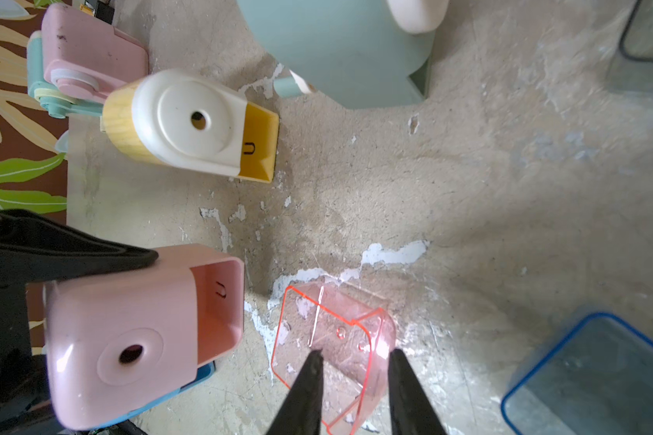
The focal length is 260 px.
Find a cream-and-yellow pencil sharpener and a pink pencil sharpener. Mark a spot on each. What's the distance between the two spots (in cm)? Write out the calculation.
Cream-and-yellow pencil sharpener: at (176, 120), depth: about 12.8 cm
Pink pencil sharpener: at (137, 326), depth: about 11.0 cm
Offset across the image: about 8.7 cm
Depth offset = 12.8 - 11.0 = 1.8 cm
Straight-line distance = sqrt(offset across the image^2 + depth offset^2) = sqrt(8.7^2 + 1.8^2) = 8.9 cm
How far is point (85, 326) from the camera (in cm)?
9.8
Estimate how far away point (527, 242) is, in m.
0.114
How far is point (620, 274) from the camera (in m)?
0.098
